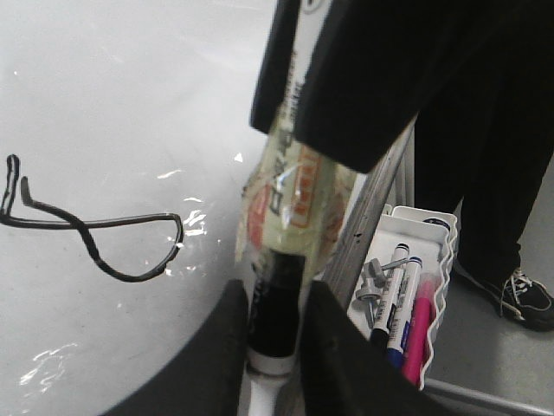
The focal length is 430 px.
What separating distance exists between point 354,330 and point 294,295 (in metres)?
0.016

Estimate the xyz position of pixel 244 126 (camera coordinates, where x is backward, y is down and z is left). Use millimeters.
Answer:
(-267, -40, 21)

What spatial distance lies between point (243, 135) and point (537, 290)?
1.227 metres

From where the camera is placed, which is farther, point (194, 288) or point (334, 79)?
point (194, 288)

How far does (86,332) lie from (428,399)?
0.139 m

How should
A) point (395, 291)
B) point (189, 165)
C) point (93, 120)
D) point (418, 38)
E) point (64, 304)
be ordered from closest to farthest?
point (418, 38), point (64, 304), point (93, 120), point (189, 165), point (395, 291)

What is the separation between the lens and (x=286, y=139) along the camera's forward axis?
0.319 feet

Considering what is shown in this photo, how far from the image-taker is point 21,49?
19.8 centimetres

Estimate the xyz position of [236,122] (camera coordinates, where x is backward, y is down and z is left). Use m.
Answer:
(-0.264, -0.042, 0.025)

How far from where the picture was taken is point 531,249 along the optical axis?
1.368 meters

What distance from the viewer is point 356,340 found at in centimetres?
8.3

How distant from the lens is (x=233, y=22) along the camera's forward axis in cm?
30.7

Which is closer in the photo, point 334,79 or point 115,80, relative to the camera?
point 334,79

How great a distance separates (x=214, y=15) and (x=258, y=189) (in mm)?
232

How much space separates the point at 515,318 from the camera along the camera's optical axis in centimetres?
119.9

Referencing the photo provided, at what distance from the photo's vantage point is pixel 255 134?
269 mm

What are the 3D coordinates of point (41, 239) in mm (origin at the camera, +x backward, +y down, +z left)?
(-169, 19, 92)

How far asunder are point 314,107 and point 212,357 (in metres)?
0.054

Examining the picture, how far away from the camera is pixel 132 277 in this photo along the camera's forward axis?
18.4 cm

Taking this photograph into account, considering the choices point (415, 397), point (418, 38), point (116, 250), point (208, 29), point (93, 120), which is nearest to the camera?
point (415, 397)

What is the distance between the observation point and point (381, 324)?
1.322 feet

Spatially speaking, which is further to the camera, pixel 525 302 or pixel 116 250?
pixel 525 302

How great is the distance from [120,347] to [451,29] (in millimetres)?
157
